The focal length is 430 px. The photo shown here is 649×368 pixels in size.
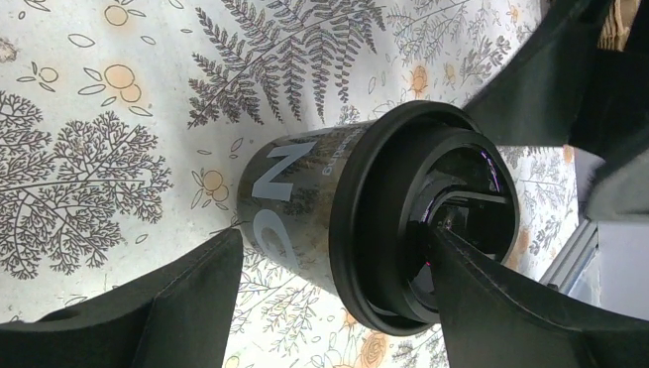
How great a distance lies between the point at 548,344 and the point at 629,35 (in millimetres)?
198

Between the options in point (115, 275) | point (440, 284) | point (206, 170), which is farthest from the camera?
point (206, 170)

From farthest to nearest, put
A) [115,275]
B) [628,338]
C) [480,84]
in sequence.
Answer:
[480,84] > [115,275] > [628,338]

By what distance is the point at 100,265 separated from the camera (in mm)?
175

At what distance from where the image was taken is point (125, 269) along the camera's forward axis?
7.17 inches

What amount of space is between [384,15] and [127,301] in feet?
0.843

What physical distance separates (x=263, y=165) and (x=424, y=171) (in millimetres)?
89

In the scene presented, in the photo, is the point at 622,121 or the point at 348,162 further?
the point at 622,121

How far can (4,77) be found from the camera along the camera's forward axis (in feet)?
0.496

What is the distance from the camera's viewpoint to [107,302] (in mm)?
85

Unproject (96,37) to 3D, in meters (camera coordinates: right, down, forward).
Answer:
(-0.090, -0.058, 0.170)

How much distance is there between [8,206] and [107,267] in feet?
0.137

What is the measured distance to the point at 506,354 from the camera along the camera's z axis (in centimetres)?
8.0

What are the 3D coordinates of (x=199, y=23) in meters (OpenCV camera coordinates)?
(-0.058, -0.074, 0.198)

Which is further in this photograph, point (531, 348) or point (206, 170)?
point (206, 170)

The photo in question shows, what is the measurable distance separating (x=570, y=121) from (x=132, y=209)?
0.211 meters

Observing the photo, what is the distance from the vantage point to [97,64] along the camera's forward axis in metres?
0.170

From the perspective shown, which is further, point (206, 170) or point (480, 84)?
point (480, 84)

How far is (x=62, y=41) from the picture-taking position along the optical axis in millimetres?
162

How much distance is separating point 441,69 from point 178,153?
0.747 feet

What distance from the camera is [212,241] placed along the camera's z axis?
133mm

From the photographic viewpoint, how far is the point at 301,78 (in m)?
0.240

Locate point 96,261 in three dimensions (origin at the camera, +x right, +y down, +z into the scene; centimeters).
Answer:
(-9.1, 3.1, 17.4)
